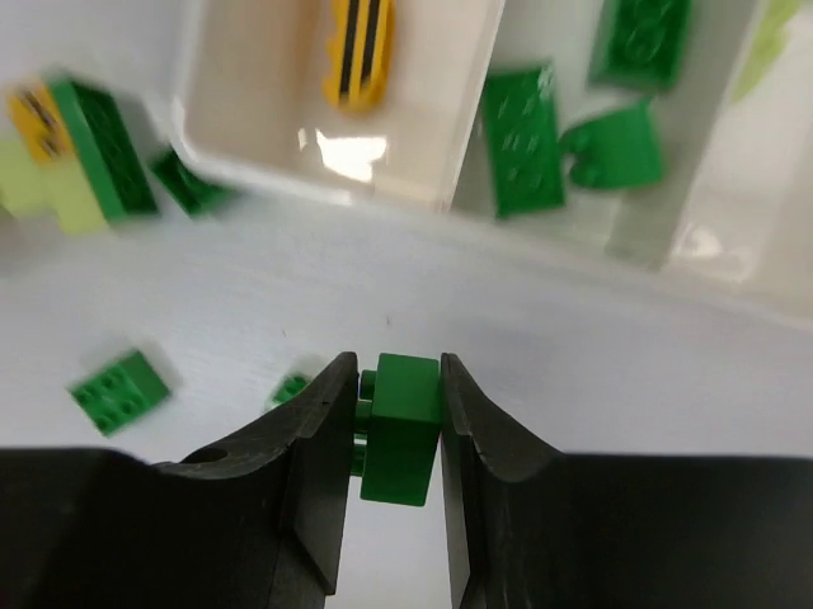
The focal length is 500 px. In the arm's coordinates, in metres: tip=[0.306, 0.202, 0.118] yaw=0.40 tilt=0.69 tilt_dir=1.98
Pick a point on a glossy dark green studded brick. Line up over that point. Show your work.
Glossy dark green studded brick: pixel (404, 444)
Where the gripper would land: (398, 364)
Offset right in the picture ≈ 0.003 m
Offset up in the picture ≈ -0.016 m
Picture right, in the arm's axes = (cos(yaw), sin(yaw)) = (cos(0.40), sin(0.40)) = (0.921, 0.389)
Picture up, in the arm's axes = (-sin(yaw), cos(yaw)) = (-0.389, 0.921)
Move = offset right × picture right + offset up × picture up = 0.003 × (0.921, 0.389) + (-0.016) × (-0.389, 0.921) = (0.009, -0.014) m
New position = tip + move = (0.306, 0.202) + (0.009, -0.014) = (0.315, 0.188) m
Length of the move = √(0.009² + (-0.014)²) = 0.017 m
Lined up before the move (within 0.02 m)? 0.017 < 0.02, so yes
